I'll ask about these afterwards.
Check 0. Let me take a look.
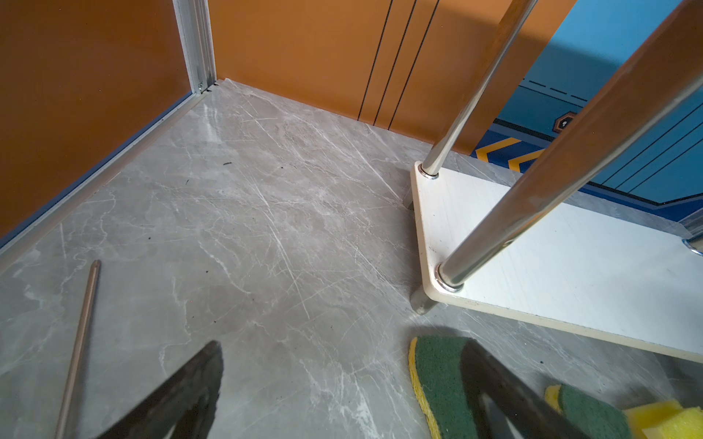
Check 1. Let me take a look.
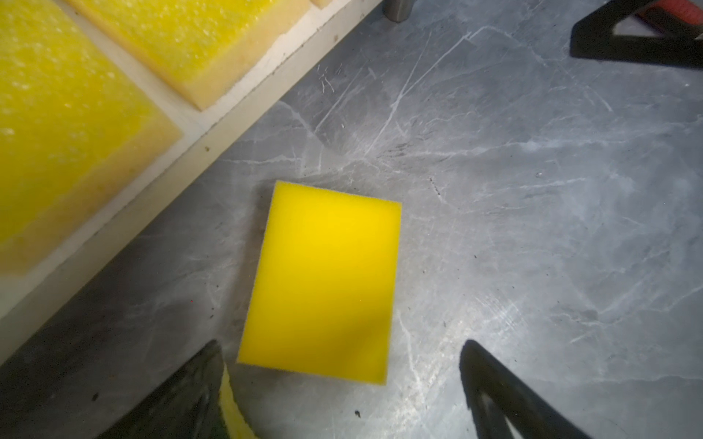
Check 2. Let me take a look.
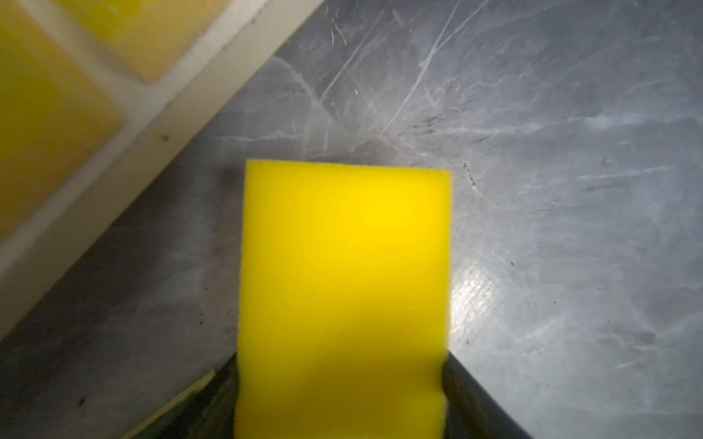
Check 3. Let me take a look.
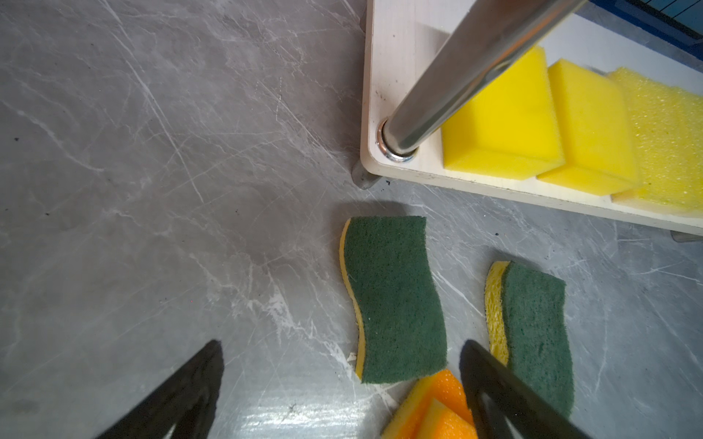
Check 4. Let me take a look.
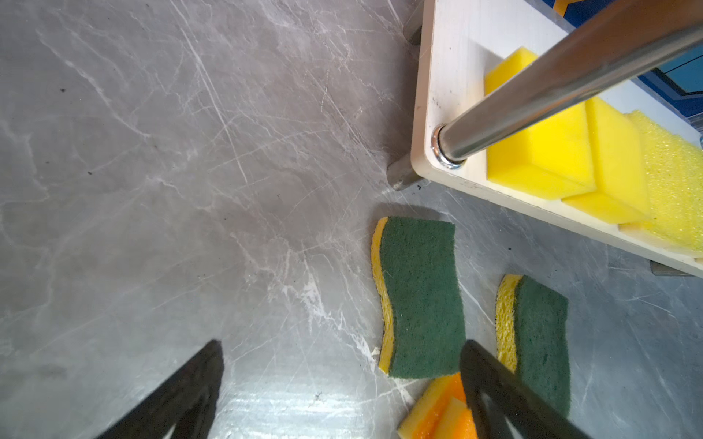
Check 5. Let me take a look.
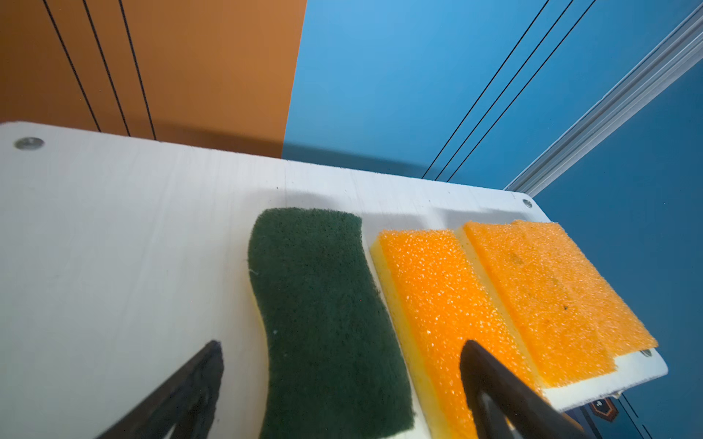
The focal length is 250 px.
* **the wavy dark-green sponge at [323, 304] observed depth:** 124 millimeters
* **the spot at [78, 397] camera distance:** 97 millimeters
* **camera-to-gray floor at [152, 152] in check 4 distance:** 164 millimeters
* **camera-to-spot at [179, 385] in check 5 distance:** 70 millimeters
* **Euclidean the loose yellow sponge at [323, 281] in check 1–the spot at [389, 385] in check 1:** 73 millimeters
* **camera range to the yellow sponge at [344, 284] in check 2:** 78 millimeters
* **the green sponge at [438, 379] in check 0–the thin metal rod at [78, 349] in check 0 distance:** 302 millimeters
